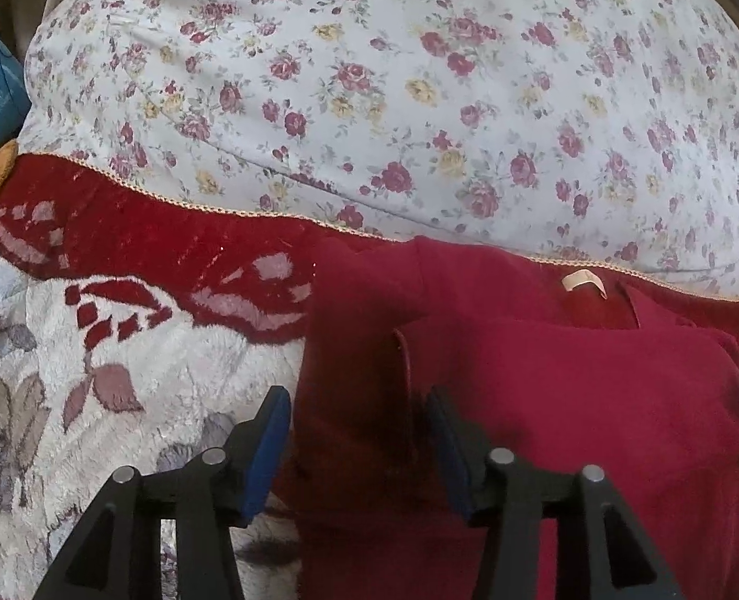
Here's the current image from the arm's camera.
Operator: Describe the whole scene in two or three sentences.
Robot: A partly folded dark red garment lies on a plush red and cream blanket with a leaf-like pattern. Behind it is a white cloth printed with pink and yellow flowers. Two black gripper jaws reach in from the bottom of the view.
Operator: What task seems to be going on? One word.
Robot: Folding
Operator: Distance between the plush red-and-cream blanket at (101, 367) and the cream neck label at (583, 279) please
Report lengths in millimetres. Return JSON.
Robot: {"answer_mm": 384}
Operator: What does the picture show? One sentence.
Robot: Black grippers are positioned over a partly folded red garment on a patterned plush blanket, with floral fabric behind it.
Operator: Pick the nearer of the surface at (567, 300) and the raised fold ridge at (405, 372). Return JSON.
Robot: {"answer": "raised fold ridge at (405, 372)"}
